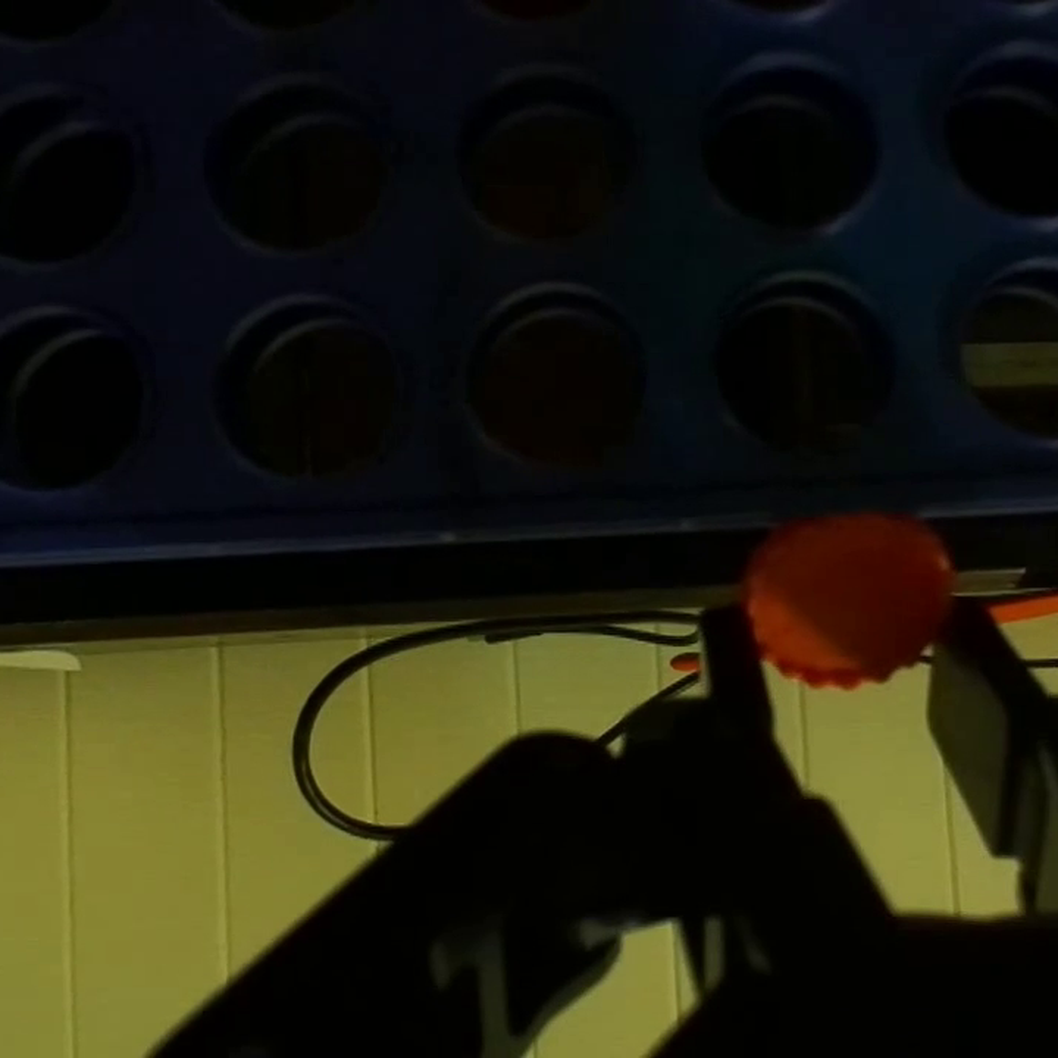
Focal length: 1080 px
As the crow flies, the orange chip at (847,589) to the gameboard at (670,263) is 5.4 cm.
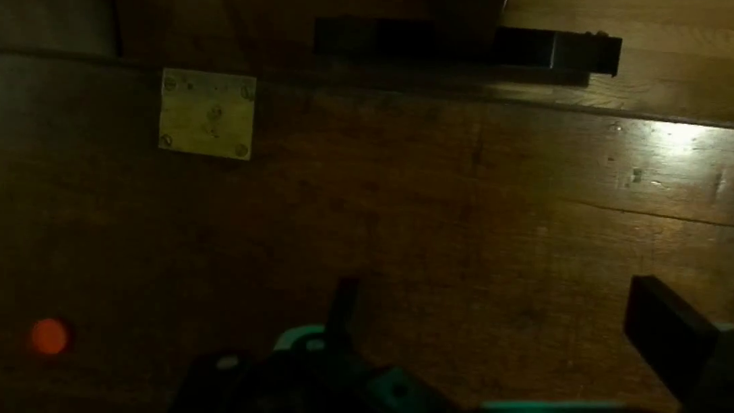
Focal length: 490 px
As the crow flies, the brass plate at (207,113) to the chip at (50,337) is 24.4 cm.
